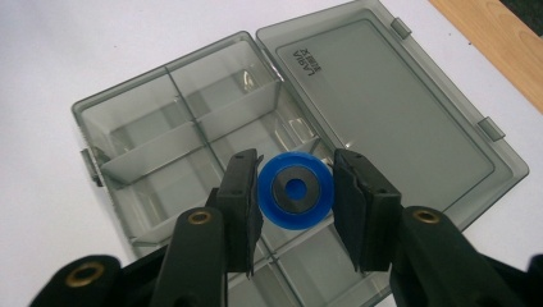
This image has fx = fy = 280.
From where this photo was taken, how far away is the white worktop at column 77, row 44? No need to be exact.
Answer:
about 24 cm
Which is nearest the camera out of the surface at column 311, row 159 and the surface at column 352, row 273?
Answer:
the surface at column 311, row 159
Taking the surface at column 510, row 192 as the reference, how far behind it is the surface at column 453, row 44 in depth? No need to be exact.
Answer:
about 5 cm
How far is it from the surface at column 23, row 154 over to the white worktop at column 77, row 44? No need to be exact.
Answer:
about 10 cm
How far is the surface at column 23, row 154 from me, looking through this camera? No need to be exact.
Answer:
about 21 cm
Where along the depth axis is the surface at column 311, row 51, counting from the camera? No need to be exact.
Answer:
about 24 cm
